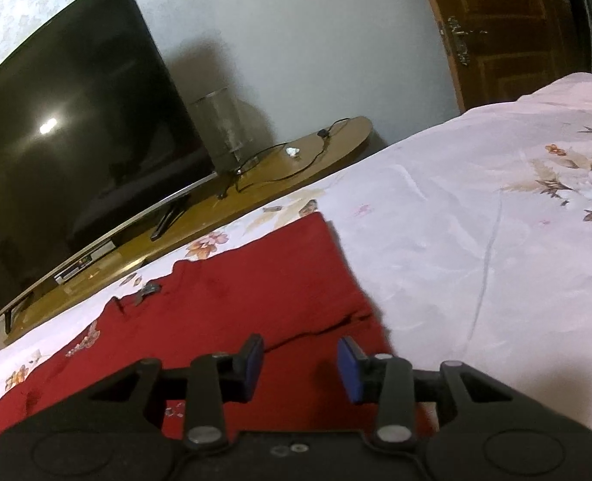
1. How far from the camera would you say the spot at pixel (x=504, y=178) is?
~30 cm
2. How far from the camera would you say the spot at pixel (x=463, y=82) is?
~96 cm
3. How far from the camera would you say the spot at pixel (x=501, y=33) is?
~86 cm
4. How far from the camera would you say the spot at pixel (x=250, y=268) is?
~30 cm
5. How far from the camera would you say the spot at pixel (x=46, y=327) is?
~42 cm
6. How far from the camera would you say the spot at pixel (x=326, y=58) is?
~99 cm
